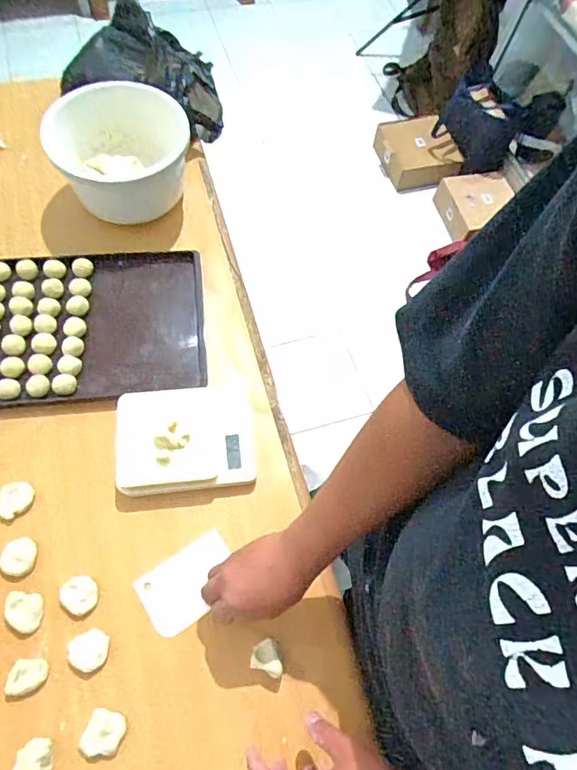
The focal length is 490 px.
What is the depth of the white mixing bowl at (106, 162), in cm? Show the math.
Opposite edges: (40, 143), (190, 143)
Real size ≈ 24.5 cm
Apparent size = 190 - 40 = 150 px
Distance = focal length · real size / apparent size = 490 · 24.5 / 150 = 80.0 cm
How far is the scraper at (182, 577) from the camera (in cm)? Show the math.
Opposite edges: (144, 610), (230, 551)
Real size ≈ 12.5 cm
Apparent size = √((230 - 144)² + (610 - 551)²) = 104 px
Distance = focal length · real size / apparent size = 490 · 12.5 / 104 = 58.9 cm
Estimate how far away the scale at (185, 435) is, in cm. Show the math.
Opposite edges: (114, 443), (254, 443)
Real size ≈ 18.4 cm
Apparent size = 254 - 114 = 140 px
Distance = focal length · real size / apparent size = 490 · 18.4 / 140 = 64.4 cm
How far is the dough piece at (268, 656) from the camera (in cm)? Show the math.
Opposite edges: (271, 638), (271, 678)
Real size ≈ 4.5 cm
Apparent size = 678 - 638 = 40 px
Distance = focal length · real size / apparent size = 490 · 4.5 / 40 = 55.1 cm
